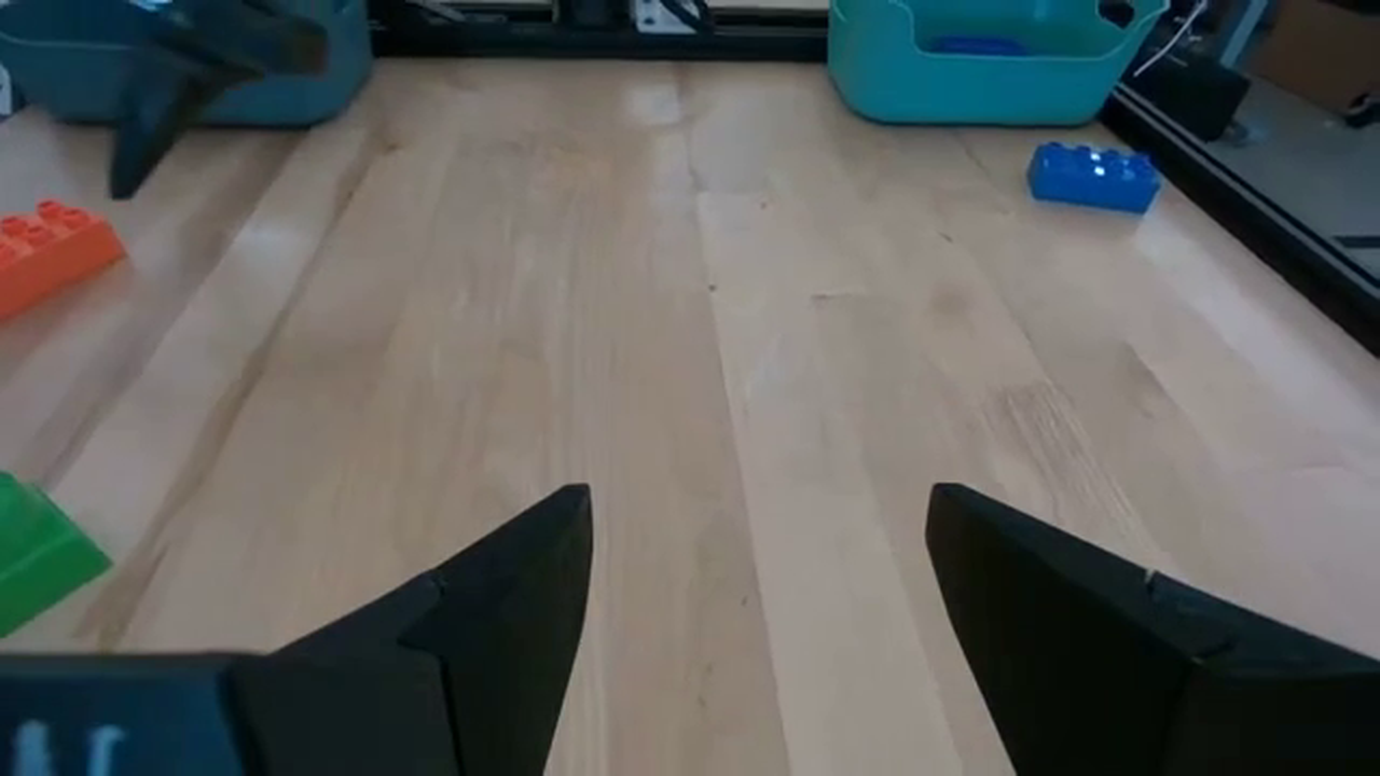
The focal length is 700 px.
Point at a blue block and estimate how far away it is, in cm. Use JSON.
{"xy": [1094, 173], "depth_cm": 38.6}
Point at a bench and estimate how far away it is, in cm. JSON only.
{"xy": [820, 324], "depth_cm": 30.6}
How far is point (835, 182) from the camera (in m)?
0.402
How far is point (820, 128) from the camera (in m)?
0.455
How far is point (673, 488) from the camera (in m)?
0.239
